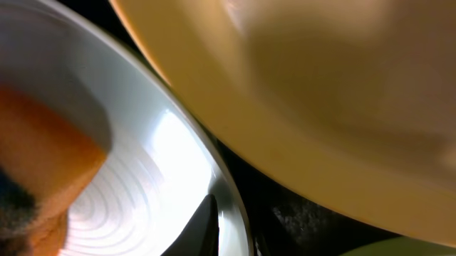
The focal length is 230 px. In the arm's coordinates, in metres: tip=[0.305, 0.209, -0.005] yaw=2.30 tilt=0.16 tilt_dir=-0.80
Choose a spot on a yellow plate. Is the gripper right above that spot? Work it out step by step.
Yellow plate: at (236, 52)
Where the gripper would land: (225, 211)
Gap right in the image ≈ 0.003 m
Gap up in the image ≈ 0.063 m
Image right, in the arm's axes = (cos(yaw), sin(yaw)) = (cos(2.30), sin(2.30)) = (-0.666, 0.746)
Image up, in the arm's axes = (-sin(yaw), cos(yaw)) = (-0.746, -0.666)
Move = gap right × image right + gap up × image up = 0.003 × (-0.666, 0.746) + 0.063 × (-0.746, -0.666) = (-0.049, -0.040) m
Goal = tip + move = (0.305, 0.209) + (-0.049, -0.040) = (0.256, 0.169) m
Length of the move = √((-0.049)² + (-0.040)²) = 0.063 m
Lined up (within 0.02 m)? 0.063 ≥ 0.02, so no
